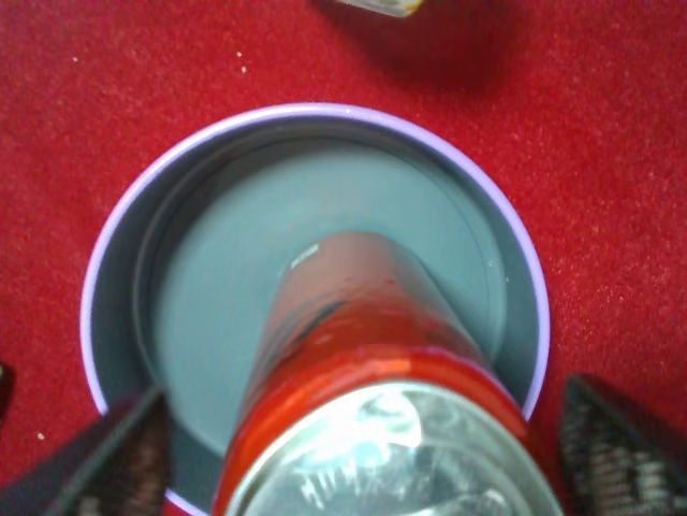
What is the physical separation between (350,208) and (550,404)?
0.360 ft

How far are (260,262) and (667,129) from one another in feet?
0.500

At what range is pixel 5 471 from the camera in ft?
0.829

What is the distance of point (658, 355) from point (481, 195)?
0.104 meters

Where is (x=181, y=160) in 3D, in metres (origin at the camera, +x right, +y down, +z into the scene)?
(-0.051, -0.031, 0.203)

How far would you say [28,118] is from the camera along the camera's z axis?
22.5cm

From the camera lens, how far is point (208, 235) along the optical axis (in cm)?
23.4

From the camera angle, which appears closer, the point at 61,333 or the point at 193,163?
the point at 193,163

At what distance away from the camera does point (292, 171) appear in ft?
0.753

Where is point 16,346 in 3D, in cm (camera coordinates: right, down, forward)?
(-12.1, 3.2, 24.2)

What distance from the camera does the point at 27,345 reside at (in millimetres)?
242

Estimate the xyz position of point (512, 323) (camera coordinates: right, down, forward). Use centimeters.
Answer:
(5.9, 2.3, 23.4)

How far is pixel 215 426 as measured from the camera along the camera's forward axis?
0.246 meters

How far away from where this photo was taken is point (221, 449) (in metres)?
0.245

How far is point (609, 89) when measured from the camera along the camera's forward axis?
0.757 feet

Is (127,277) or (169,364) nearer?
(127,277)

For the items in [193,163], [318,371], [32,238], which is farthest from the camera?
[32,238]

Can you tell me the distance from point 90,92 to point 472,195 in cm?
13.5

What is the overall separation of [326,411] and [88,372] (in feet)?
0.464

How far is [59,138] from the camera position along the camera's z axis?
22.7cm

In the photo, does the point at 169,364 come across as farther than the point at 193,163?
Yes

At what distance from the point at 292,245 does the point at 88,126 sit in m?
0.081

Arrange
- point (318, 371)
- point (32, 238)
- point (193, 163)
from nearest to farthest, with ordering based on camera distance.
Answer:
point (318, 371) → point (193, 163) → point (32, 238)
